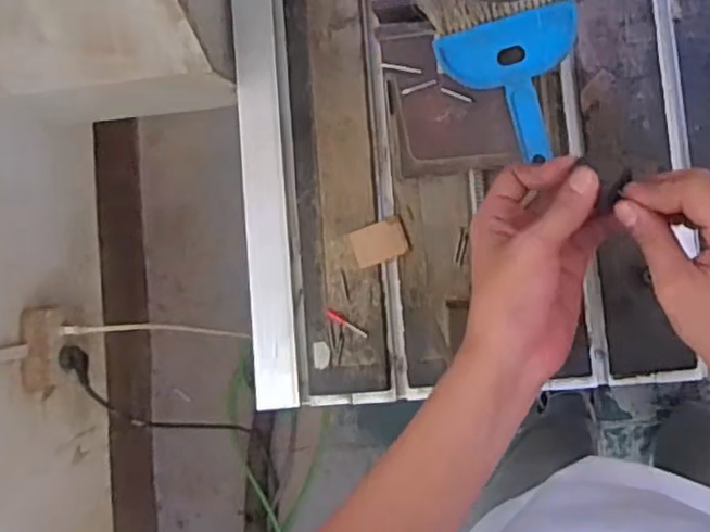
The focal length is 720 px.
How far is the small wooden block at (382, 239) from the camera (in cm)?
72.5
